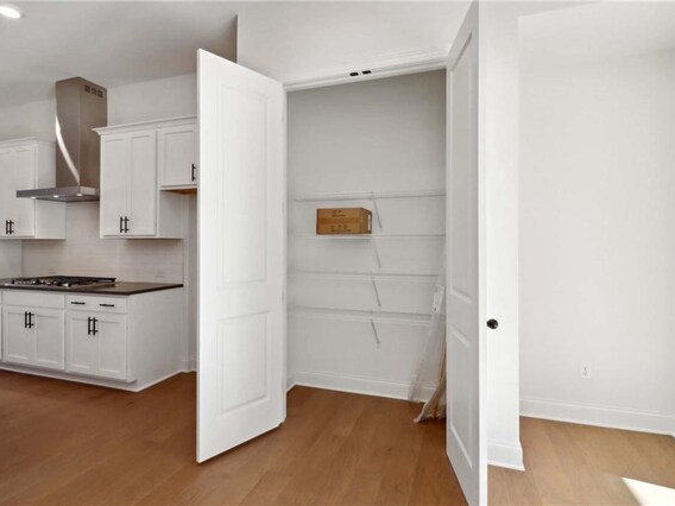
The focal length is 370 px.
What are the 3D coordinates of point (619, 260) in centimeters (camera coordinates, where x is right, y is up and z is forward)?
(203, -6, 264)

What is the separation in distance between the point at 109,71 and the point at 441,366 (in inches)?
168

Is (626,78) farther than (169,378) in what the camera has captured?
No

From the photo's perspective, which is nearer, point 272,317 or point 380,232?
point 272,317

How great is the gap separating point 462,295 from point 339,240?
1.63 metres

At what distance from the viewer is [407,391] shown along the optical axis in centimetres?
314

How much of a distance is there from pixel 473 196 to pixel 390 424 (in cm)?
180

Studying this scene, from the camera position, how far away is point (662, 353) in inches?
101

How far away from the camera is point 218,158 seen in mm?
2298

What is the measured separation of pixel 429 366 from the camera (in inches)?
119

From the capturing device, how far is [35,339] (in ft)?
12.2

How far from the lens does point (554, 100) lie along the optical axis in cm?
273

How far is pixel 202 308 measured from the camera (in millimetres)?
2223

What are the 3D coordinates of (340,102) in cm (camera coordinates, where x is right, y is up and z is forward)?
(3, 136, 336)

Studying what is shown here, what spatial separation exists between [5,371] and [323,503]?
402 cm

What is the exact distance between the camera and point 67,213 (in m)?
4.48

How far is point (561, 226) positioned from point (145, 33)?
3.69m

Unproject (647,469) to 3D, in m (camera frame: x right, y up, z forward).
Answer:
(1.78, -1.25, 2.11)

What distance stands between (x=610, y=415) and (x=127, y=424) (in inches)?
137

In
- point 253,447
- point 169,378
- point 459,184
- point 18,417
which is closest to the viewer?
point 459,184

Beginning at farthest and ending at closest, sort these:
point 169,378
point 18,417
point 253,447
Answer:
point 169,378
point 18,417
point 253,447

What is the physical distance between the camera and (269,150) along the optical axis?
261 centimetres

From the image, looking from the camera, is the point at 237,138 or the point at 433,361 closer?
the point at 237,138
